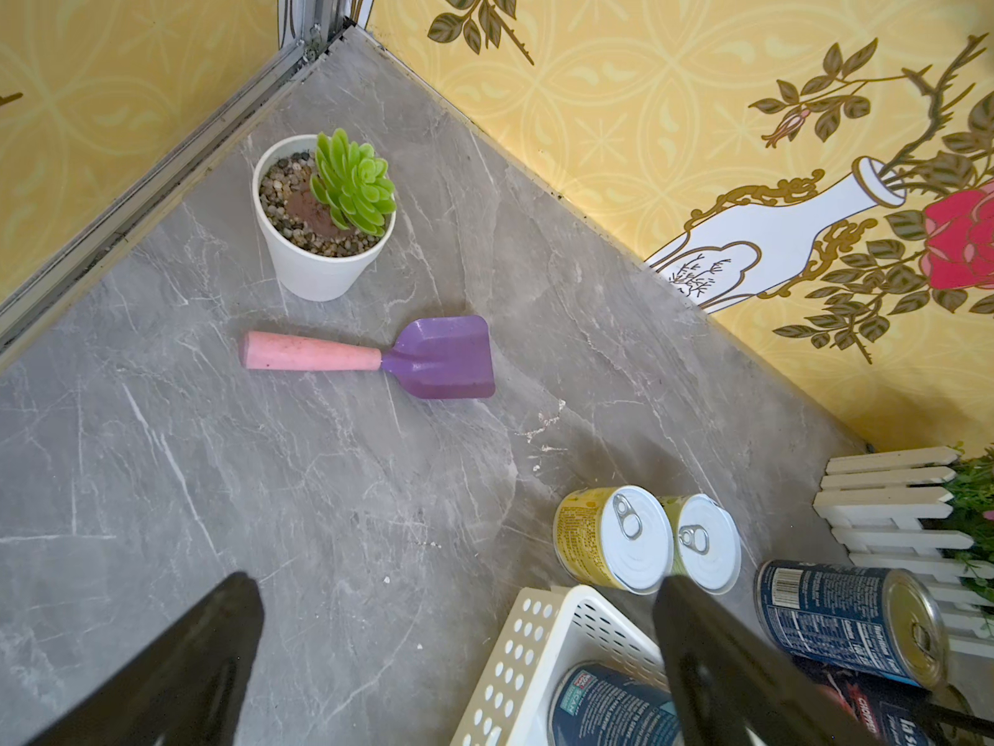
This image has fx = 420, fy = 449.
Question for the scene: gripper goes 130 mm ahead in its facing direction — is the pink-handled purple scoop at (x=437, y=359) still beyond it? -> Yes.
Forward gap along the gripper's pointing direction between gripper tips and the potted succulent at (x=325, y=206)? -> Something like 229 mm.
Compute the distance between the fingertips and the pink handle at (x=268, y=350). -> It measures 240 mm.
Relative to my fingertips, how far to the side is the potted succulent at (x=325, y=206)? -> Maybe 83 mm to the left.
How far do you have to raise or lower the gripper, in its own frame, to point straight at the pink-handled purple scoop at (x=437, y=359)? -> It's 73 mm down in the gripper's frame.
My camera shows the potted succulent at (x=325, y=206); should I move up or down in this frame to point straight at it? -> Up, toward the potted succulent at (x=325, y=206).
